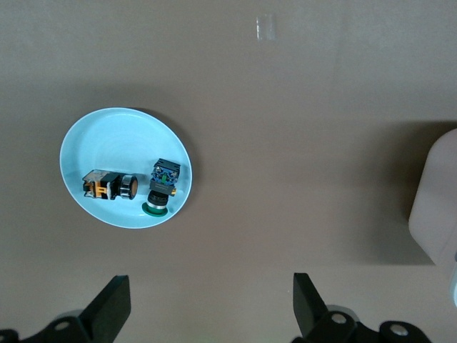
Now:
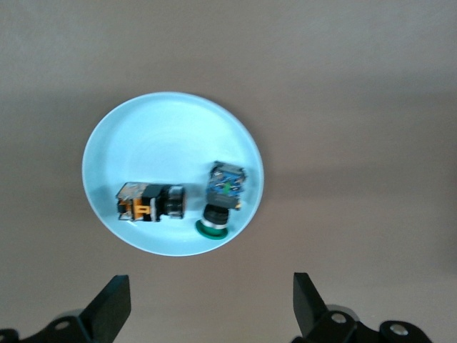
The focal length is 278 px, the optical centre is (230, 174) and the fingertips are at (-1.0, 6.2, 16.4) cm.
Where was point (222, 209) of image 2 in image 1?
[162, 194]
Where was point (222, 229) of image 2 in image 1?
[162, 209]
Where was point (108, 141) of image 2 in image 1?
[80, 139]
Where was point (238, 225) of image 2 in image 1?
[175, 207]
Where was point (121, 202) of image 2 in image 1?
[86, 183]
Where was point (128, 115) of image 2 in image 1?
[96, 120]
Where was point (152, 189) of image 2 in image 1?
[110, 176]
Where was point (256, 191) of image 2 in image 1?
[189, 182]
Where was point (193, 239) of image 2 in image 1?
[140, 215]
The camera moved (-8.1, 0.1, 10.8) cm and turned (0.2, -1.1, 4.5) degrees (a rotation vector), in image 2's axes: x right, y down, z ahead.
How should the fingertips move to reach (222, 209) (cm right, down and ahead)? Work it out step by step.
Match in image 1: (162, 194)
Lens distortion: small
With the camera's turn undone = (162, 194) rotated by (-0.2, 1.1, -4.5) degrees = (169, 200)
Parallax in x = 169 - 222 = -53 px
Pixels from centre = 169 - 230 = -61 px
Depth = (focal length * move right - pixels from centre * move ahead) / parallax = (278 * (-8.1) - (-61) * 10.8) / (-53) = (-2251.8 - (-658.8)) / (-53) = -1593 / (-53) = 30.1 cm
Right of the camera = (x - centre x) * depth / focal length = (222 - 230) * 30.1 / 278 = -0.9 cm
Down from the camera = (y - centre y) * depth / focal length = (209 - 174) * 30.1 / 278 = 3.8 cm
From the fingertips = (right, down, depth) - fingertips = (-0.9, 3.8, 30.1) - (-1.0, 6.2, 16.4) = (0.1, -2.4, 13.7) cm
If I closed now, would that point be between the fingertips? no
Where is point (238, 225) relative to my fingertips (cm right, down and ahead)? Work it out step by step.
Match in image 1: (175, 207)
Lens distortion: small
With the camera's turn undone = (175, 207) rotated by (-0.2, 1.1, -4.5) degrees = (183, 212)
Parallax in x = 183 - 238 = -55 px
Pixels from centre = 183 - 230 = -47 px
Depth = (focal length * move right - pixels from centre * move ahead) / parallax = (278 * (-8.1) - (-47) * 10.8) / (-55) = (-2251.8 - (-507.6)) / (-55) = -1744.2 / (-55) = 31.7 cm
Right of the camera = (x - centre x) * depth / focal length = (238 - 230) * 31.7 / 278 = 0.9 cm
Down from the camera = (y - centre y) * depth / focal length = (225 - 174) * 31.7 / 278 = 5.8 cm
From the fingertips = (right, down, depth) - fingertips = (0.9, 5.8, 31.7) - (-1.0, 6.2, 16.4) = (1.9, -0.4, 15.3) cm
If I closed now, would that point be between the fingertips? no
